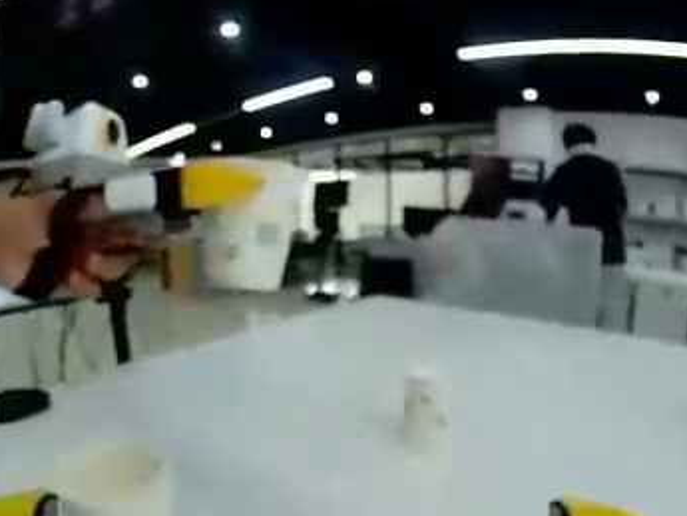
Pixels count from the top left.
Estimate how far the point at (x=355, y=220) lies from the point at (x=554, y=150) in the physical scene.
~3043 mm

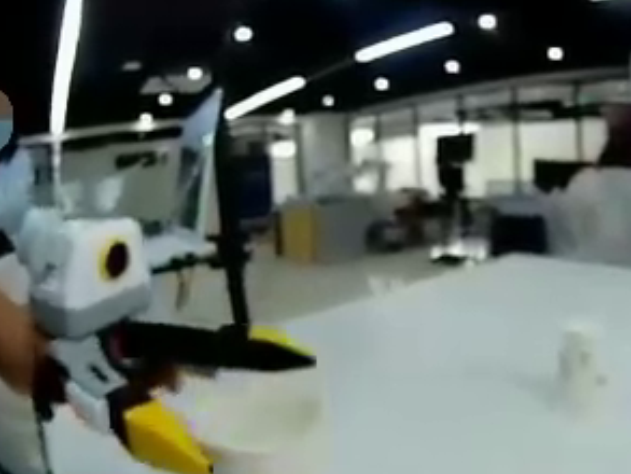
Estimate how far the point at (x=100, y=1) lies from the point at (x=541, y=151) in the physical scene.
~5196 mm

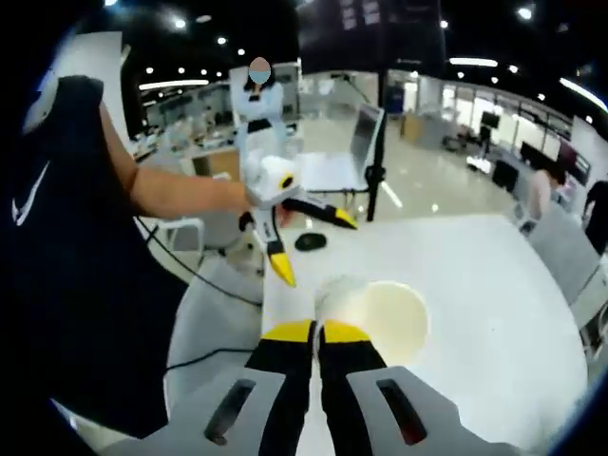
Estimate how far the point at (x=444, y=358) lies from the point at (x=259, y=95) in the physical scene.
~1811 mm

